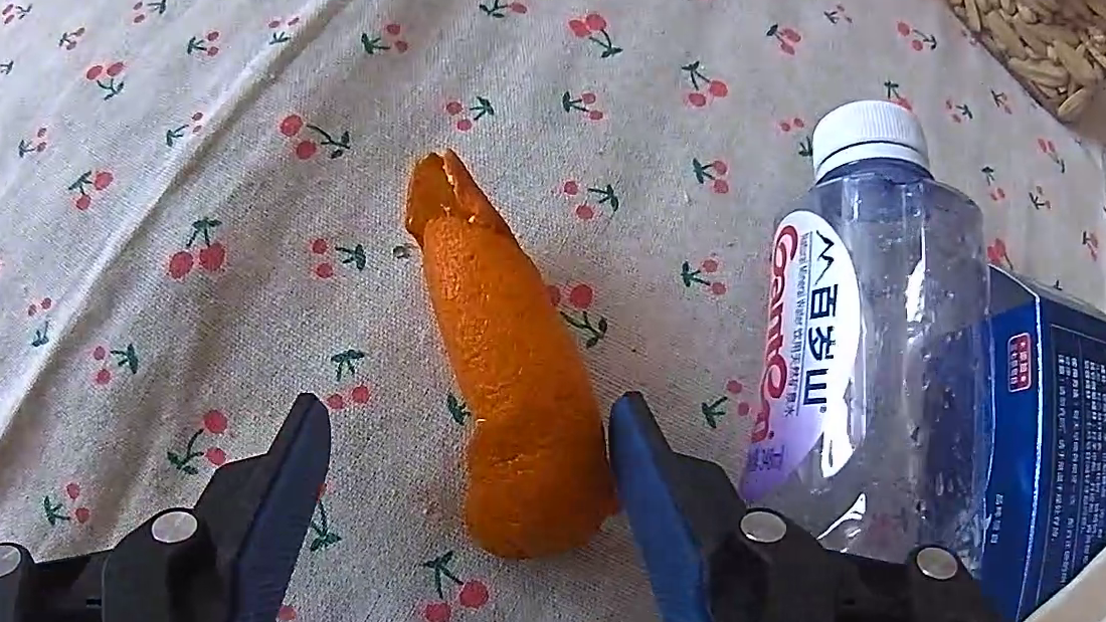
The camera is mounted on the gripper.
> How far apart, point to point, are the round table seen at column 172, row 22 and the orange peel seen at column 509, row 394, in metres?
Around 0.159 m, point to point.
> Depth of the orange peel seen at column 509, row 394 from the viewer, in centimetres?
Roughly 11.2 cm from the viewpoint.
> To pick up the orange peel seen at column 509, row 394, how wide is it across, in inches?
Best guess: 1.0 in.
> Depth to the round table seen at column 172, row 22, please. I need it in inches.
I'd estimate 6.9 in.
